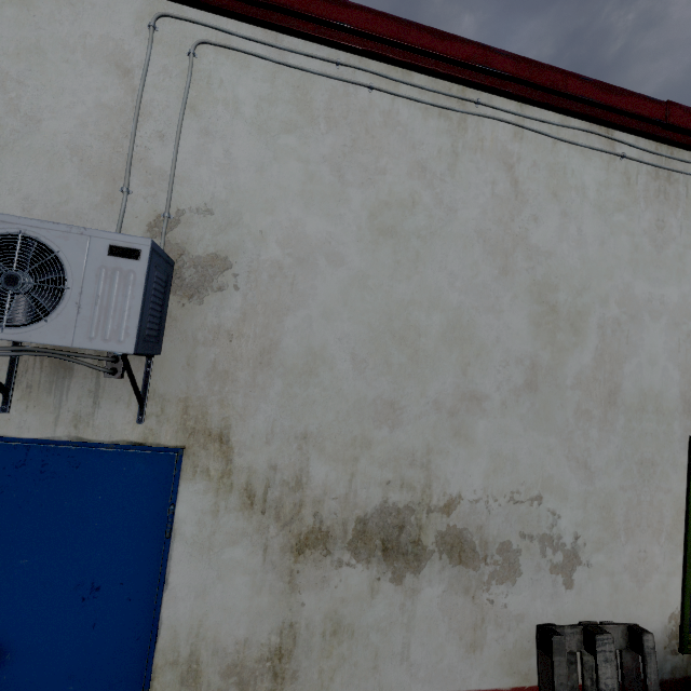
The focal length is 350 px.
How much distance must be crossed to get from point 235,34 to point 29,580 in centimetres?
334

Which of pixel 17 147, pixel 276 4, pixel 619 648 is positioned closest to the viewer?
pixel 17 147

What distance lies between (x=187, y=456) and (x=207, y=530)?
442 millimetres

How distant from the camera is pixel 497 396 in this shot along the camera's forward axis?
7.74ft

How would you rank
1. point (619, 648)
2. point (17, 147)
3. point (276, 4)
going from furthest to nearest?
point (619, 648) → point (276, 4) → point (17, 147)

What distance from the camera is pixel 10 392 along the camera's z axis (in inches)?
71.2

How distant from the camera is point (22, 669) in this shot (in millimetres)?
1832

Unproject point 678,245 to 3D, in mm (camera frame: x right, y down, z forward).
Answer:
(2623, -786, 2721)

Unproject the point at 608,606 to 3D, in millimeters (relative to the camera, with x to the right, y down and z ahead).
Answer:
(1867, 1851, 2453)

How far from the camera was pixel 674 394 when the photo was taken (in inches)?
104

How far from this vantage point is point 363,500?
215 centimetres

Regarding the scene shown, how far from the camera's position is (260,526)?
203cm

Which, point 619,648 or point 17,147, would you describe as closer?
point 17,147

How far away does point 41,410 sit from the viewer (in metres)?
1.84

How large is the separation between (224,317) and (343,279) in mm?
767

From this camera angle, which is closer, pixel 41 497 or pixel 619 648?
pixel 41 497

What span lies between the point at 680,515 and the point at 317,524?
2.75 metres

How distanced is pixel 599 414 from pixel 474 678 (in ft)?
6.44

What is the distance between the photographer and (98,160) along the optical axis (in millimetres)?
1949

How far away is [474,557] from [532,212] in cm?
241

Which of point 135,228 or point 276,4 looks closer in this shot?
point 135,228

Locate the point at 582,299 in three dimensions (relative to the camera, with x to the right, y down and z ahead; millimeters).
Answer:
(1732, -335, 2525)

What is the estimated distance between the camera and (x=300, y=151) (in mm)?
2174
